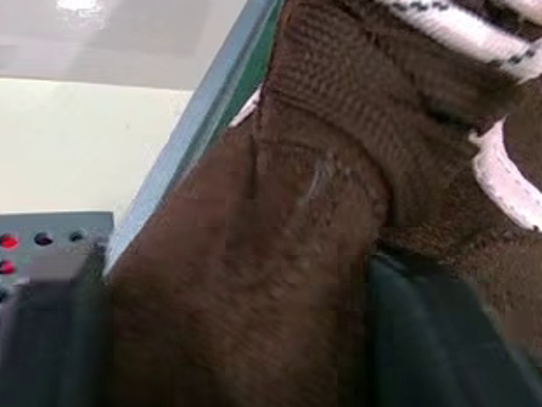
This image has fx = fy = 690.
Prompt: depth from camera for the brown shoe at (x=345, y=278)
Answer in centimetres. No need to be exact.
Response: 10 centimetres.

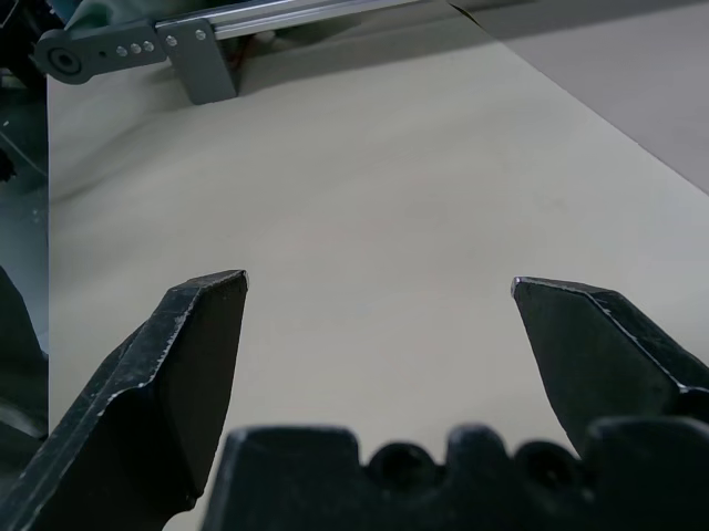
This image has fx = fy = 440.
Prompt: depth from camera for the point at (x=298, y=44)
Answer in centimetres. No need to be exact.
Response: 43 centimetres.

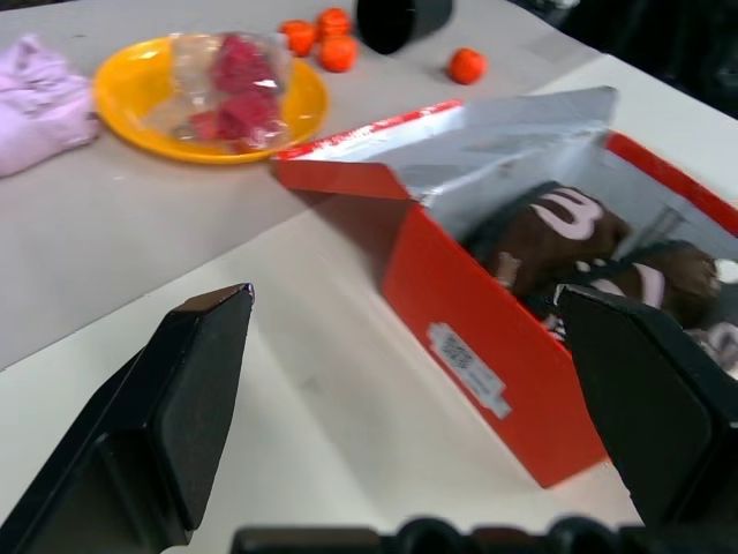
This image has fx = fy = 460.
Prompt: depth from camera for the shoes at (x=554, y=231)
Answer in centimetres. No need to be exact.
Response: 25 centimetres.

